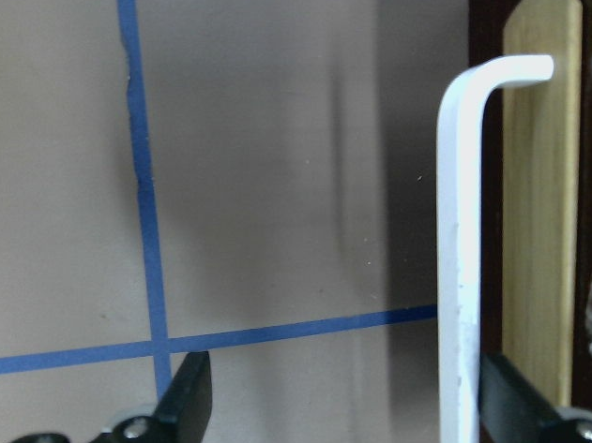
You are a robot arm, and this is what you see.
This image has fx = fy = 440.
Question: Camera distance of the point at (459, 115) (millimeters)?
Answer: The point at (459, 115) sits about 137 millimeters away.

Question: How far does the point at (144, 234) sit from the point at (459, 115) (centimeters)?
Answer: Around 20.3 centimeters.

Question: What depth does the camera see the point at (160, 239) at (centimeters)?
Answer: It's 27.6 centimeters away.

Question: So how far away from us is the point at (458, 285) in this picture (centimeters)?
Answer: 13.9 centimeters, roughly.

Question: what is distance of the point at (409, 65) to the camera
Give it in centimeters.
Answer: It's about 29.5 centimeters away.

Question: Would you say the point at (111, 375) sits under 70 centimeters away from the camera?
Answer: yes

